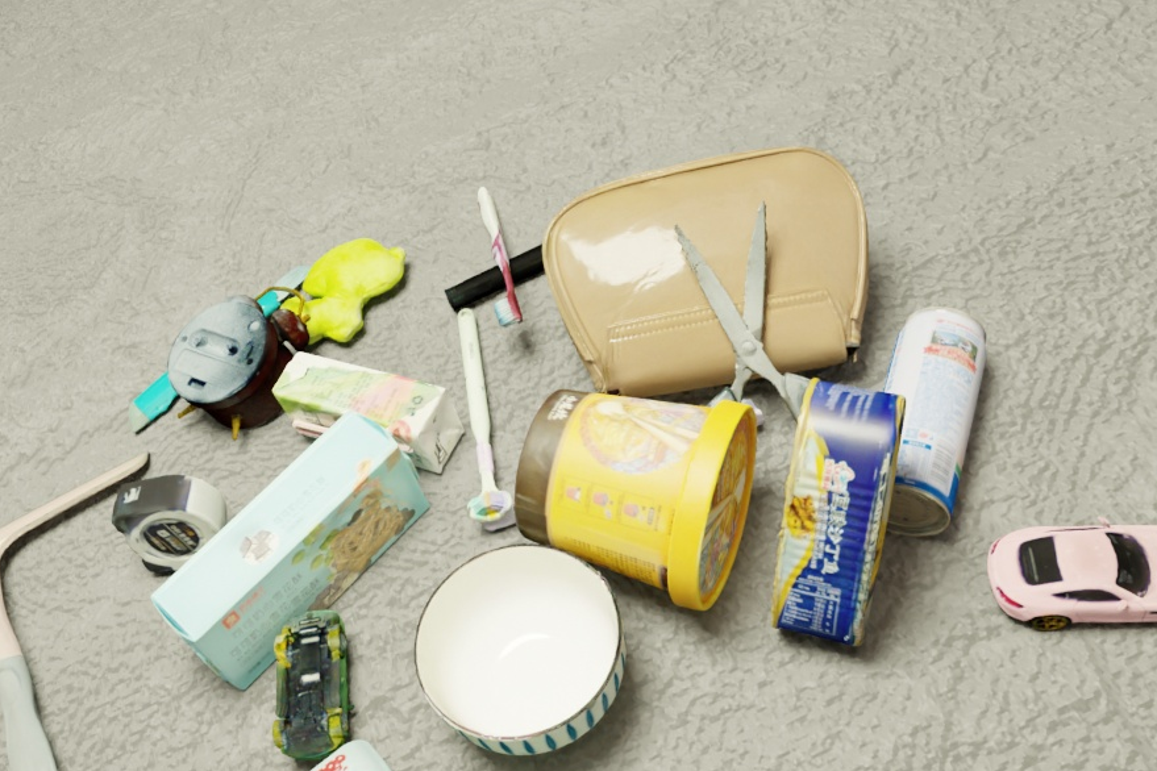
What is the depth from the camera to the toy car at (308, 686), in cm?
71.8
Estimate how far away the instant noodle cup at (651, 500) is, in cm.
69.6
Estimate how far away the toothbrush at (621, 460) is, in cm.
76.7
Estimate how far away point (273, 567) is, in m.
0.732
